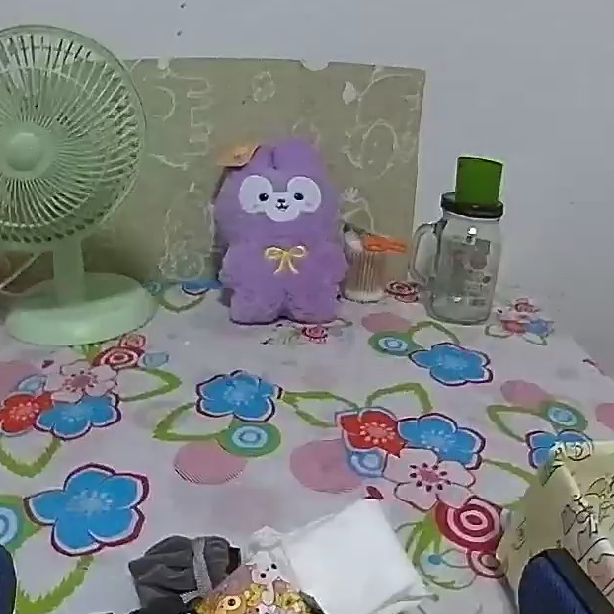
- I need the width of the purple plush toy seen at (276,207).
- 13.4 centimeters
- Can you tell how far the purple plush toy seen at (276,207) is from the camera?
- 64.6 centimeters
